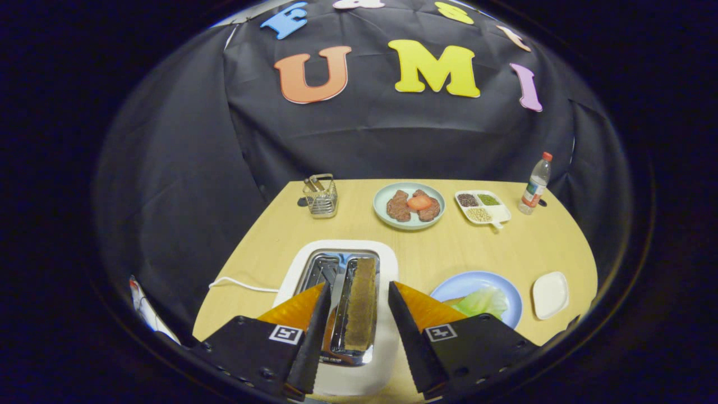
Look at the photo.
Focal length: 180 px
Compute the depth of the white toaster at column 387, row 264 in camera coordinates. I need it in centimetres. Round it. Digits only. 18
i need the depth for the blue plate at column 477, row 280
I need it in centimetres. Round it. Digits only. 27
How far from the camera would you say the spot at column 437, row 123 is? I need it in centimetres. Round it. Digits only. 61
